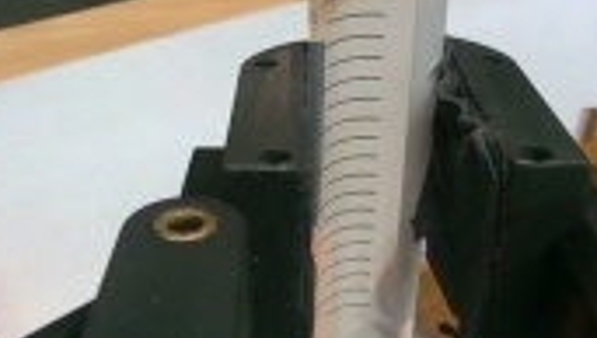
Please tell me the depth of the red-capped tube located at 382,60 as seen from the camera. Give it in millimeters. Answer: 82mm.
At what distance from the camera does point 176,78 appear (millimeters)? Answer: 470mm.
what's the real distance the red-capped tube located at 382,60 to point 64,221
Give it in millimeters. Answer: 313mm.
What distance separates point 361,88 from the camera (millimeters)? Answer: 84mm.
Is it the case that point 577,26 is closer to the camera than point 490,165? Answer: No.
How much distance separates the camera from point 64,221 (millimeters)? Answer: 368mm.
depth from camera for point 368,5
Give it in millimeters. Answer: 78mm.
is the camera less than 120mm away from point 134,315 Answer: Yes.
